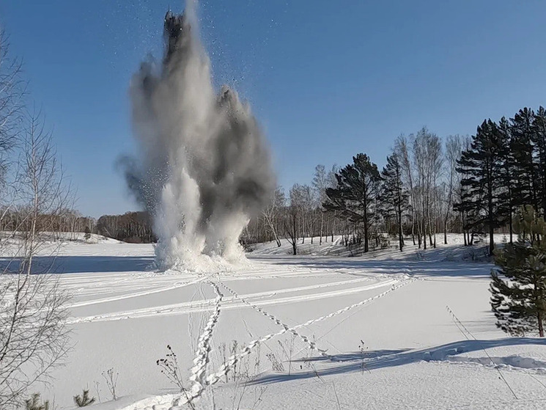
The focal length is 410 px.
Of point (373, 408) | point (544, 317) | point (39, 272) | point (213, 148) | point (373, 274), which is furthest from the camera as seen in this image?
point (213, 148)

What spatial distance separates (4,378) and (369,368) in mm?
4854

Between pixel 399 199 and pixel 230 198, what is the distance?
2009 centimetres

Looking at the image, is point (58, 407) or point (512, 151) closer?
point (58, 407)

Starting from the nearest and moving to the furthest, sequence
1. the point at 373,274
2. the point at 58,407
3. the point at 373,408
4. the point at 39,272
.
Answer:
the point at 373,408
the point at 58,407
the point at 39,272
the point at 373,274

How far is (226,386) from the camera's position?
5027mm

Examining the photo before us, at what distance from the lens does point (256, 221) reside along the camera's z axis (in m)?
56.5

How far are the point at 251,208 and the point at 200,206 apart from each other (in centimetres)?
437

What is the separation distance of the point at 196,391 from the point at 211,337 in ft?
11.8

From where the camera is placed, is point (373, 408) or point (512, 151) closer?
point (373, 408)

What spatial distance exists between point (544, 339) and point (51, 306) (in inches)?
316

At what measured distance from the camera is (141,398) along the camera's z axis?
4479mm

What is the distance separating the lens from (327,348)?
25.2ft

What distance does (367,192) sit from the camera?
141 ft

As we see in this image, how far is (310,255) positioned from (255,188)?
55.1 ft

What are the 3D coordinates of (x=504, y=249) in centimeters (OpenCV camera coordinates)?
(571, 108, 1010)

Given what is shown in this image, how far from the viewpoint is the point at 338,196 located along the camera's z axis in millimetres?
42725

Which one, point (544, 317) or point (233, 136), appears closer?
point (544, 317)

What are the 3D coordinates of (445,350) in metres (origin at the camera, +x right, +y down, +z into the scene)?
(2.35, 1.97, 5.56)

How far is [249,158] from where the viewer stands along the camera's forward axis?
95.9 feet

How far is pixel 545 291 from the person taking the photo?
8.97 meters

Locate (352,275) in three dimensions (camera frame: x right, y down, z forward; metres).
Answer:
(4.43, 3.91, 22.72)

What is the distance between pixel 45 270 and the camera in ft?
23.0
